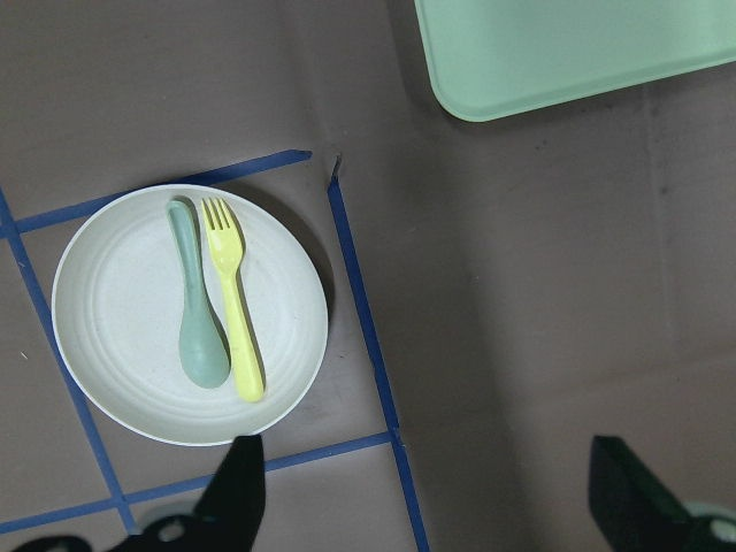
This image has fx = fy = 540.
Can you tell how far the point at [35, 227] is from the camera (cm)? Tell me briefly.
Roughly 40.1 centimetres.
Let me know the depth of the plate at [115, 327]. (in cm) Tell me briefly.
Roughly 42.0 centimetres.
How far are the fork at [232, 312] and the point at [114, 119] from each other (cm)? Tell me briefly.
Somewhere around 16.2 centimetres.
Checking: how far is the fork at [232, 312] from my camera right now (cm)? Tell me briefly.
Somewhere near 41.0 centimetres.
